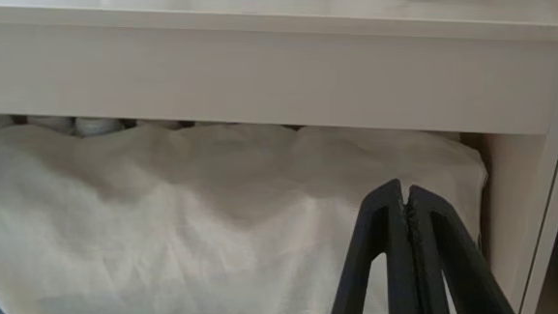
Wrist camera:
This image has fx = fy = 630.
Operator: What depth does the camera see the spot at pixel (197, 43) at? Measure in millimetres.
Robot: 559 mm
Operator: in the picture how much farther away the spot at pixel (306, 209) is than the spot at pixel (478, 37)
Measure in millimetres.
Robot: 264 mm
Operator: Between the white cloth at (195, 263) and the spot at pixel (107, 102), which is nearer the lens?
Robot: the spot at pixel (107, 102)
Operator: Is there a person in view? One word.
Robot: No
Operator: How far is the spot at pixel (321, 118) from where the picture was taken? Measure in millimetres.
Robot: 580 mm
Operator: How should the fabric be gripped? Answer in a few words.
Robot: Pinch a loose fold gently.
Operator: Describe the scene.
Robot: A large piece of off-white fabric fills the space beneath a white horizontal panel of what looks like a piece of furniture. A few pale, rounded shapes peek out above the fabric at the upper left. The dark jaws of a gripper reach in from the bottom right.
